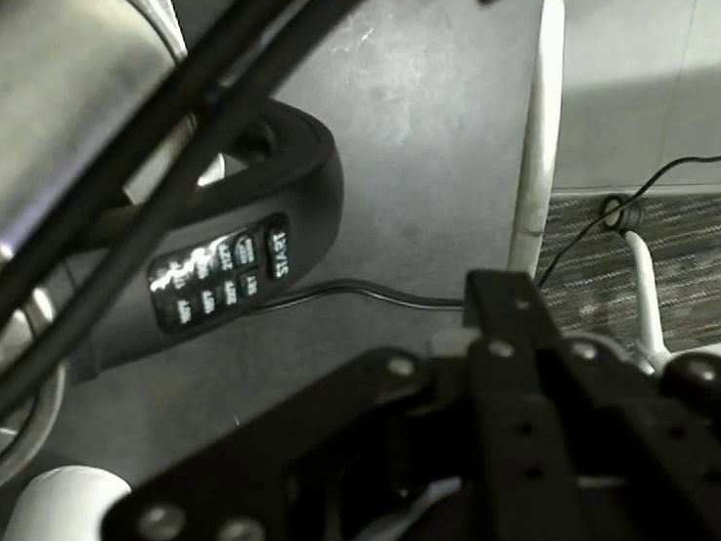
* **the point at column 37, row 503 depth (from camera):** 52 centimeters.
* **depth offset the point at column 672, row 99 relative to the point at column 150, row 315:** 121 centimeters.
* **depth diff the point at column 650, row 218 - the point at column 315, row 83:** 114 centimeters.
* **estimated depth of the point at column 390, row 217:** 46 centimeters.
* **the point at column 416, row 390 camera depth:** 12 centimeters.
* **the point at column 390, row 217–the point at column 37, row 503 distance:** 33 centimeters.
